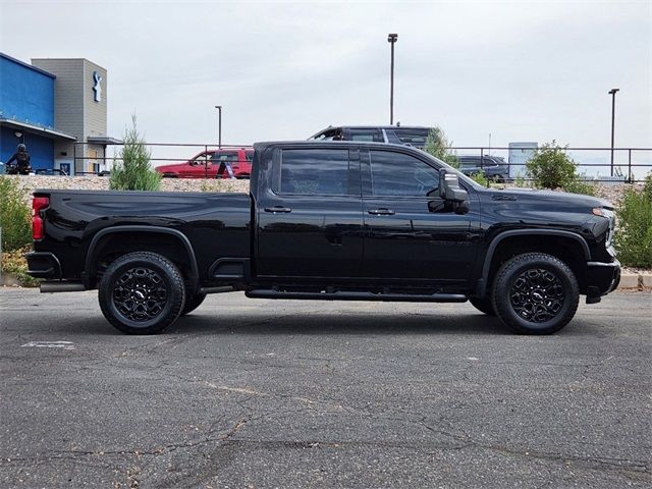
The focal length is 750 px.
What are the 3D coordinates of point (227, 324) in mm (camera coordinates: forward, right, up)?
(7980, -1045, -850)

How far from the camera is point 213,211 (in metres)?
7.31

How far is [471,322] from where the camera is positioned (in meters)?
8.18

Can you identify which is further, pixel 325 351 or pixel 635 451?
pixel 325 351

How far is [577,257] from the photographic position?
7.45 meters

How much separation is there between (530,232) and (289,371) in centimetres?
292

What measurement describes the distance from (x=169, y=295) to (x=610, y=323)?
15.4 feet

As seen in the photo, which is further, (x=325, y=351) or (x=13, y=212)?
(x=13, y=212)

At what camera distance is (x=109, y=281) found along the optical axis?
7184 mm

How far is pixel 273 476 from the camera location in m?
3.60

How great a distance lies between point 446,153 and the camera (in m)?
19.8

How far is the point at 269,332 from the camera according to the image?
7457mm

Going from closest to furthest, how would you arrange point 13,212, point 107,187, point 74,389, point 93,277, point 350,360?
point 74,389 < point 350,360 < point 93,277 < point 13,212 < point 107,187

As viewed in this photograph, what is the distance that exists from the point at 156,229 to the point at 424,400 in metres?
3.49

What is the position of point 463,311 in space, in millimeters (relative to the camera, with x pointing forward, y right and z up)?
(9141, 1669, -813)

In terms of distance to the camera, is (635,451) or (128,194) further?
(128,194)

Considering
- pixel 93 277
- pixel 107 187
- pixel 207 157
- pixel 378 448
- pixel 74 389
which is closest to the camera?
pixel 378 448

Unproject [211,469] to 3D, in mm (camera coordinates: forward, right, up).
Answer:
(3674, -561, -1099)

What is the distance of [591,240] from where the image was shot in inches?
287

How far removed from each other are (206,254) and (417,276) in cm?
207

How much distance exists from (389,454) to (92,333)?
4.39 metres

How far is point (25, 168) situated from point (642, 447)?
25.2m

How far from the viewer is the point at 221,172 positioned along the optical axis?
25141mm
